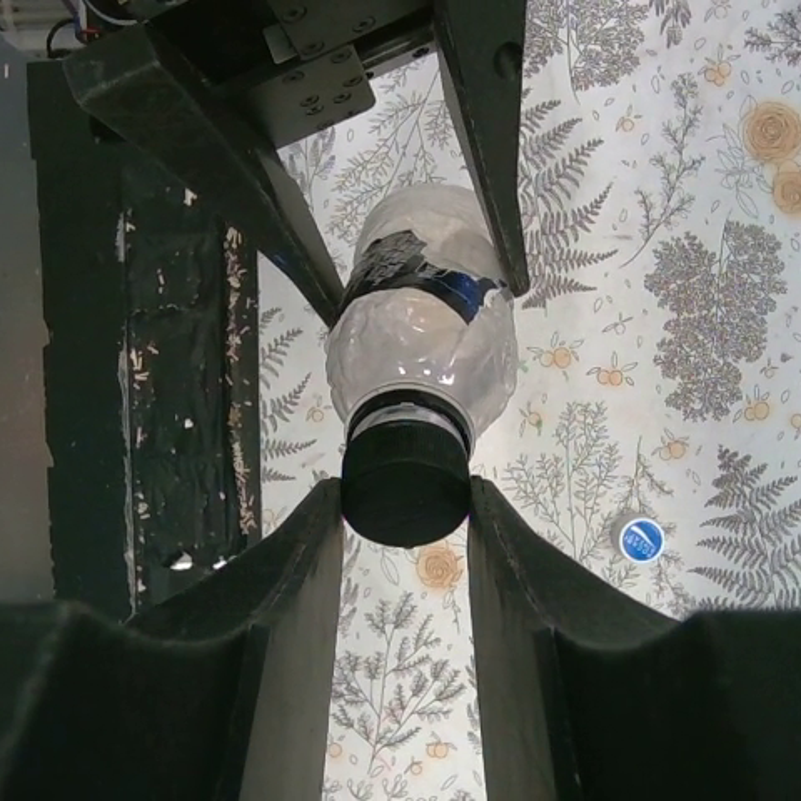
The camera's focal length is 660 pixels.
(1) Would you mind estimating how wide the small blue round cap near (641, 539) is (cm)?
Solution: Around 2.8 centimeters across.
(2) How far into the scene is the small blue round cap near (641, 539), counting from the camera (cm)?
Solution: 40.7 centimeters from the camera.
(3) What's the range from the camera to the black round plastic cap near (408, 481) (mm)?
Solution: Looks like 139 millimeters.
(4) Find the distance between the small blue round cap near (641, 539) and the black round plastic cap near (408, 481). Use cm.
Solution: Somewhere around 31.0 centimeters.
